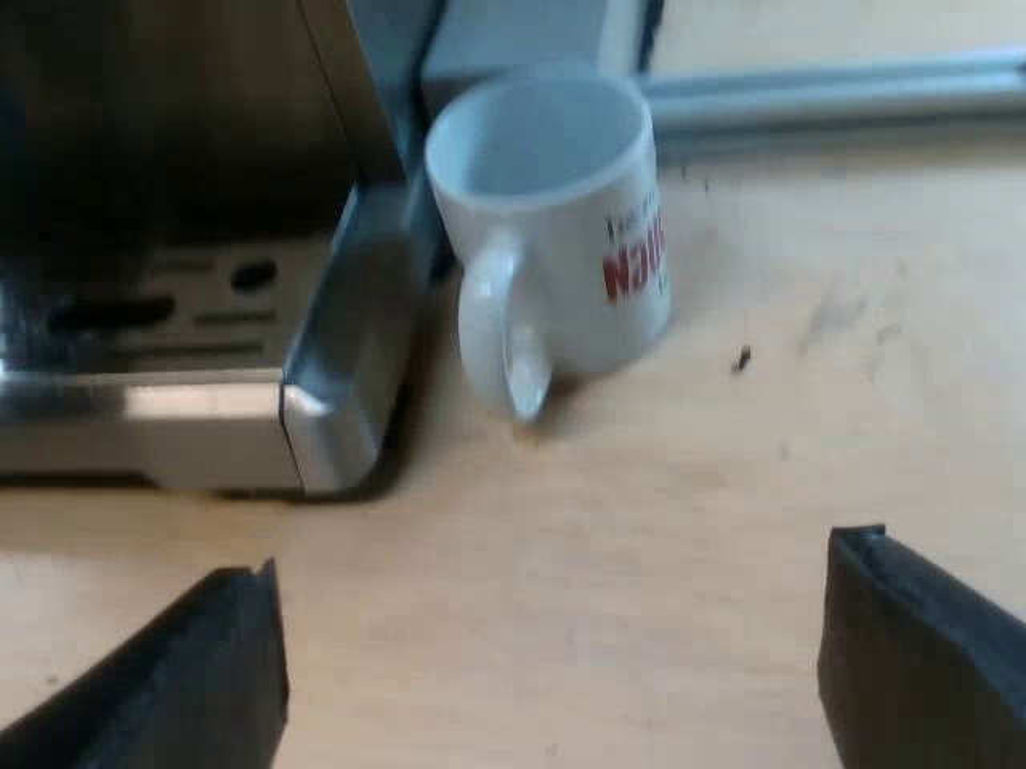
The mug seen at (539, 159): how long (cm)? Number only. 11.7
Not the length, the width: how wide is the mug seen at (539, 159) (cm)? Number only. 7.4
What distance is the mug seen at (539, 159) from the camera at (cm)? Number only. 37.9
